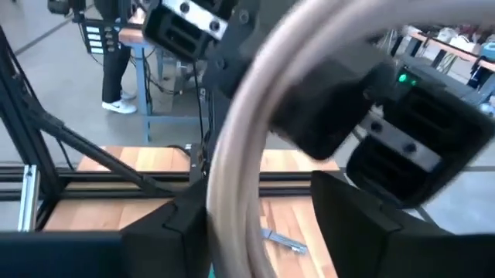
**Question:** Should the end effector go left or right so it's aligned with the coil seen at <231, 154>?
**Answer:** left

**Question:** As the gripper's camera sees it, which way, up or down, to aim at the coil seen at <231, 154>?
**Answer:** up

